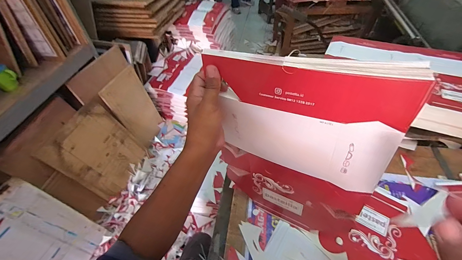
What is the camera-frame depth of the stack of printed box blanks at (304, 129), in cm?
37.3
